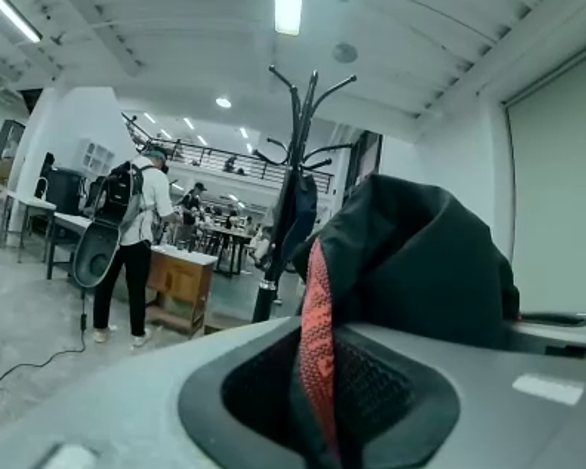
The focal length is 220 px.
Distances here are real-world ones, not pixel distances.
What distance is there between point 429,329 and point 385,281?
3.5 centimetres

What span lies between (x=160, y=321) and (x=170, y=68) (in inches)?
116.26

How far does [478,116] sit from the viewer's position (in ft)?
4.617

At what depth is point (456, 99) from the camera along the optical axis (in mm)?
1605

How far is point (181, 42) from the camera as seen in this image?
1.754 metres

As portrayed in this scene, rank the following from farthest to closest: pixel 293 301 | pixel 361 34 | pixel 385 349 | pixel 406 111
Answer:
pixel 293 301, pixel 406 111, pixel 361 34, pixel 385 349

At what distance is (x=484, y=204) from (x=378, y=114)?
1.692m

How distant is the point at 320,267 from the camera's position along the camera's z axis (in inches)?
4.11

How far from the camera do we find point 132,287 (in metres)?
1.548

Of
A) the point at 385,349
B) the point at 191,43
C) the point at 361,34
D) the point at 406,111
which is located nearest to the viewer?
the point at 385,349

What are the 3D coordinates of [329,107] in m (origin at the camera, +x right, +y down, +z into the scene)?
(0.424, -1.526, 2.392)

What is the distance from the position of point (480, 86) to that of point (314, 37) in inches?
61.55

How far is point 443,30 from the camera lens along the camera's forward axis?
3.584 feet

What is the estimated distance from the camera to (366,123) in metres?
2.439

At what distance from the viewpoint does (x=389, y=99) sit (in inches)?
86.06

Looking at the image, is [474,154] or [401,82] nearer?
[474,154]

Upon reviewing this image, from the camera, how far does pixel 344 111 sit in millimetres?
2401

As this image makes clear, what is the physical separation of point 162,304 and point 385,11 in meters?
3.338

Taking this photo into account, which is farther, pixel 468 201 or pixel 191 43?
pixel 191 43

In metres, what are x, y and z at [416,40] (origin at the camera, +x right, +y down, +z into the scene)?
(1.017, -1.600, 1.287)

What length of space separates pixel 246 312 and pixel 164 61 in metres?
3.165

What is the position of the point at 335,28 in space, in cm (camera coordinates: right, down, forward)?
(33.3, -172.7, 140.4)
